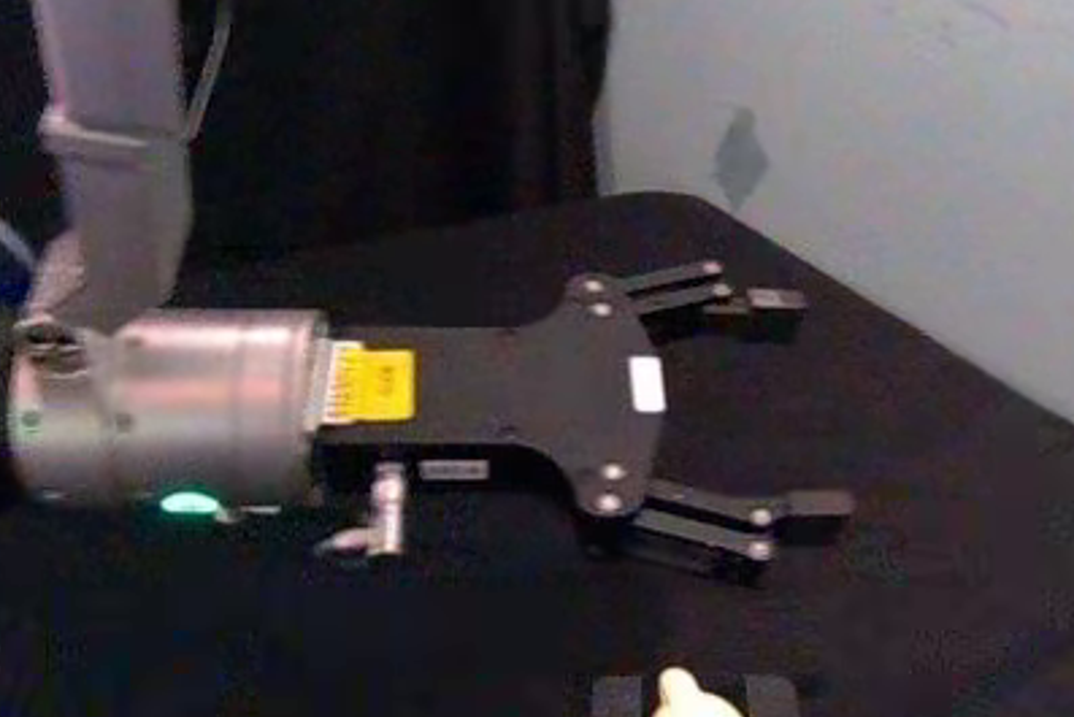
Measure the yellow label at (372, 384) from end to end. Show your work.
True size ≈ 2.3 cm
Opposite edges: (331, 384), (415, 384)
Apparent size = 415 − 331 = 84 px
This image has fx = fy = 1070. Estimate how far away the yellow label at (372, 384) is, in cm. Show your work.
Distance = focal length × true size / apparent size = 1070 × 2.3 / 84 = 29.3 cm
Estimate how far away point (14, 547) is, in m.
0.439
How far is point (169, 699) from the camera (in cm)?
37.1
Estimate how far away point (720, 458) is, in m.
0.512
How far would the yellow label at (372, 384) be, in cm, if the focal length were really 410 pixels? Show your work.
Distance = focal length × true size / apparent size = 410 × 2.3 / 84 = 11.2 cm
